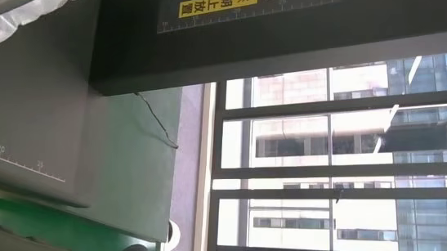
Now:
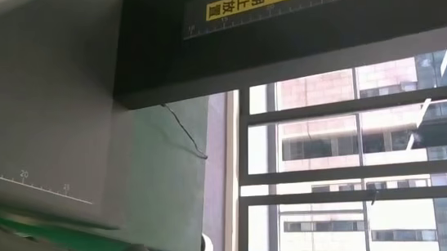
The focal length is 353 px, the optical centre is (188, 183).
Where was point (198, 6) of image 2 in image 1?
[172, 3]
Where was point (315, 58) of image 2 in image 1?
[273, 59]
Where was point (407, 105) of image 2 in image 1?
[377, 109]
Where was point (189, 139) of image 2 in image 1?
[161, 128]
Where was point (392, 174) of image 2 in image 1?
[359, 175]
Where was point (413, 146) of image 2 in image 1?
[380, 150]
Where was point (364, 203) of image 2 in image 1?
[330, 201]
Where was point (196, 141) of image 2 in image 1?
[168, 130]
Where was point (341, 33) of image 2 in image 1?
[297, 39]
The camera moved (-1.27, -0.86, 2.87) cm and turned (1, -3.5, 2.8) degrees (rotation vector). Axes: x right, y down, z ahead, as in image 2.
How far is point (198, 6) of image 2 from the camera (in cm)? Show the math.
Same point in image 1: (172, 3)
Lens distortion: small
Corrected for the turn = (172, 3) rotated by (-1, 3.5, -2.8) degrees = (185, 11)
Shift in x = 185 - 198 = -13 px
Pixels from centre = 185 - 188 = -3 px
Depth = (focal length × move right - pixels from centre × move ahead) / shift = (353 × (-1.27) - (-3) × 2.87) / (-13) = (-448.31 - (-8.61)) / (-13) = -439.7 / (-13) = 33.8 cm
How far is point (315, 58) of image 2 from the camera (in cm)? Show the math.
Same point in image 1: (273, 59)
Lens distortion: small
Corrected for the turn = (273, 59) rotated by (-1, 3.5, -2.8) degrees = (289, 59)
Shift in x = 289 - 315 = -26 px
Pixels from centre = 289 - 188 = 101 px
Depth = (focal length × move right - pixels from centre × move ahead) / shift = (353 × (-1.27) - 101 × 2.87) / (-26) = (-448.31 - 289.87) / (-26) = -738.18 / (-26) = 28.4 cm
